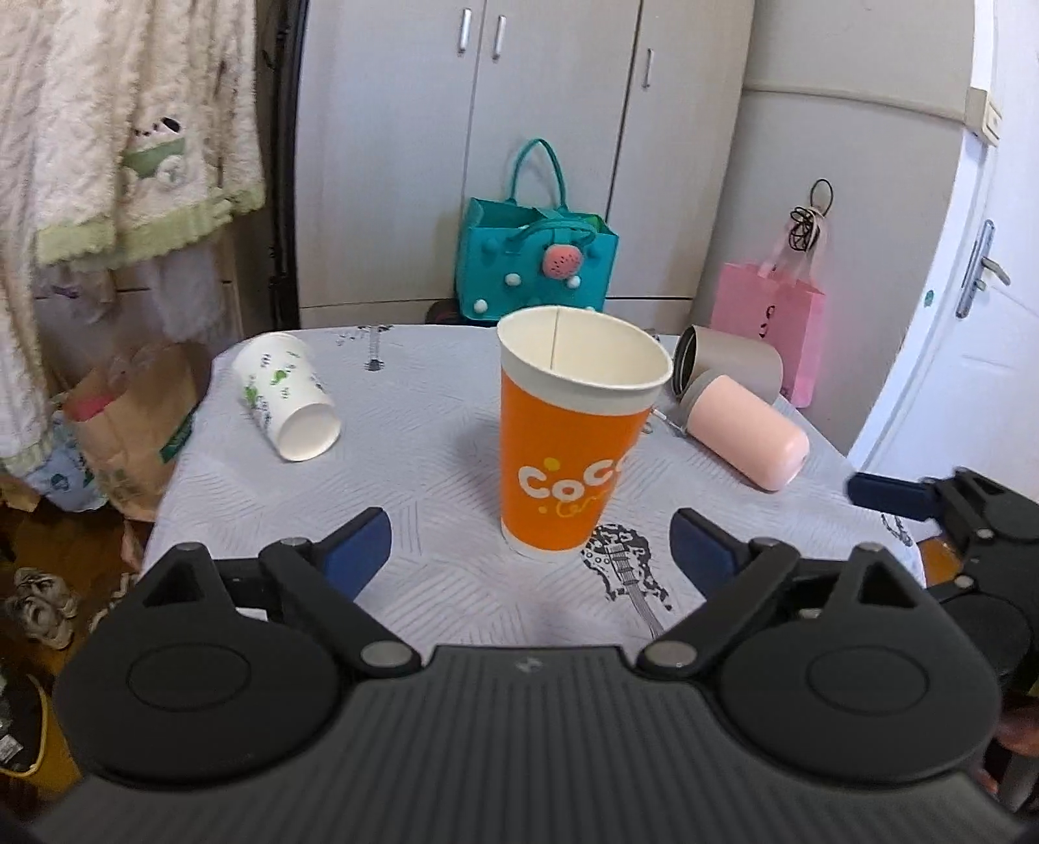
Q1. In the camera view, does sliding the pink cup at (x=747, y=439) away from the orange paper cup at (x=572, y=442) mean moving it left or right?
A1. right

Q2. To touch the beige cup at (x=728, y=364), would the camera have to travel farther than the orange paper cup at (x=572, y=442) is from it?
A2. yes

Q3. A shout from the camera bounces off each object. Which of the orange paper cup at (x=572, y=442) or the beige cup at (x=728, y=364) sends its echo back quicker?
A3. the orange paper cup

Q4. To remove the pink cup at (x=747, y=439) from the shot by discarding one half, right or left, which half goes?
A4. right

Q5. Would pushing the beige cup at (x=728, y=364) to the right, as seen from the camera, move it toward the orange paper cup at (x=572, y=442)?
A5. no

